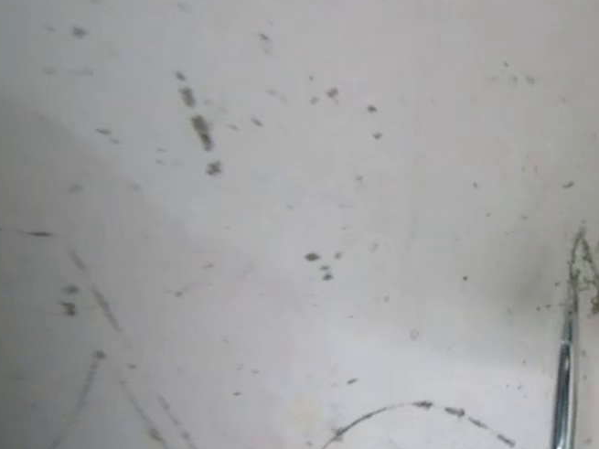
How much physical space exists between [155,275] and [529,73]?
8.8 centimetres

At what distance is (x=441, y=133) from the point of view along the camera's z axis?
116mm

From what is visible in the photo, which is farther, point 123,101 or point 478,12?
point 123,101

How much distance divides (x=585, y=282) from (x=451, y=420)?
4.0 centimetres

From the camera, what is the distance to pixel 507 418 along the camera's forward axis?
0.395ft

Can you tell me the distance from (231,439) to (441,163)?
76mm

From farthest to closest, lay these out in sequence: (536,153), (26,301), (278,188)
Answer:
(26,301)
(278,188)
(536,153)

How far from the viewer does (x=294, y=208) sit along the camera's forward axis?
131mm

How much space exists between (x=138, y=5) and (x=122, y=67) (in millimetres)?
12

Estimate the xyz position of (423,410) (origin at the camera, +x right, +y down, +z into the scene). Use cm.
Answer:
(2.6, 3.6, 12.8)

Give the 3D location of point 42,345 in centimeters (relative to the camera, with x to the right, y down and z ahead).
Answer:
(-5.3, 2.5, 16.3)

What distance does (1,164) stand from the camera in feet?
0.516

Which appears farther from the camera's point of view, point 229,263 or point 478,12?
point 229,263

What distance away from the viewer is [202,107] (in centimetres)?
13.5

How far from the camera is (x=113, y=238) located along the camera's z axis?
5.90 inches

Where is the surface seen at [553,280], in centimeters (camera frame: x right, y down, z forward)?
(4.8, 1.0, 11.1)

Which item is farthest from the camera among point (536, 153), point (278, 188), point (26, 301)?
point (26, 301)

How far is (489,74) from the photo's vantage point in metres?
0.110

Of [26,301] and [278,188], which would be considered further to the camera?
[26,301]

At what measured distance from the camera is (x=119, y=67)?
14.1 cm

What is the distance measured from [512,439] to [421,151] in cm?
5.9

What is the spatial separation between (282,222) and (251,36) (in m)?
0.034

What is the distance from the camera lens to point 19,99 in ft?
0.499
